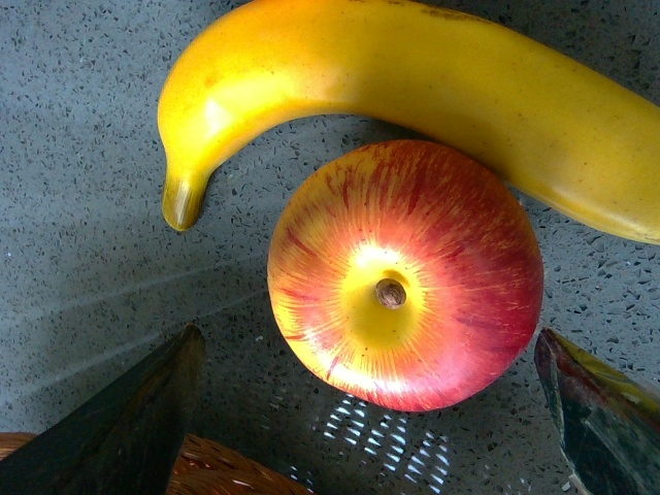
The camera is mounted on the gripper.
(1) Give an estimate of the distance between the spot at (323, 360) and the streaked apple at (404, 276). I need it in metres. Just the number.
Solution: 0.031
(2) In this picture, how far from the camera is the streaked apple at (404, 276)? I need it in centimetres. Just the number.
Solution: 9.7
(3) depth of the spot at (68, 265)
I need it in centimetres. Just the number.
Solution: 22.5
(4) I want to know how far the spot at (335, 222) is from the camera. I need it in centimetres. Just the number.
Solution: 9.7
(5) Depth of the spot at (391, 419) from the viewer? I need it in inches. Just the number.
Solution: 6.8
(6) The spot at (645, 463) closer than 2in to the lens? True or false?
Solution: False
